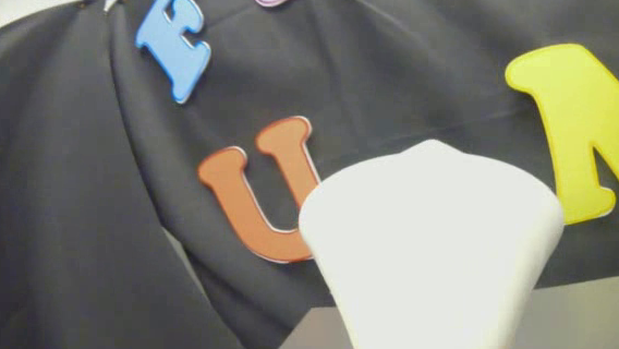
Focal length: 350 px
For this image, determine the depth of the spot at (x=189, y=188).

About 0.787 meters.

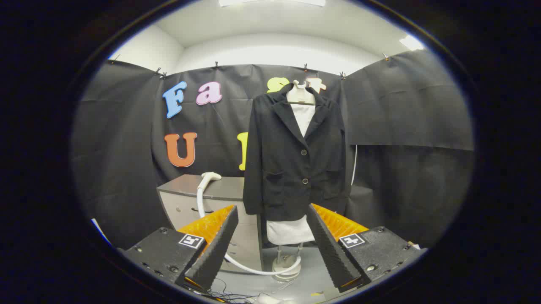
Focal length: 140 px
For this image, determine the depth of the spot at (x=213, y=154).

About 0.934 meters.

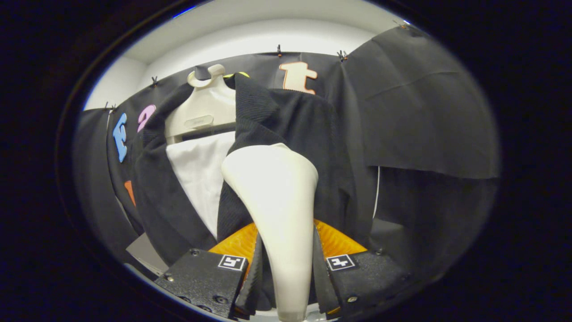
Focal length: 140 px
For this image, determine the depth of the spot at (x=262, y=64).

About 0.490 meters.

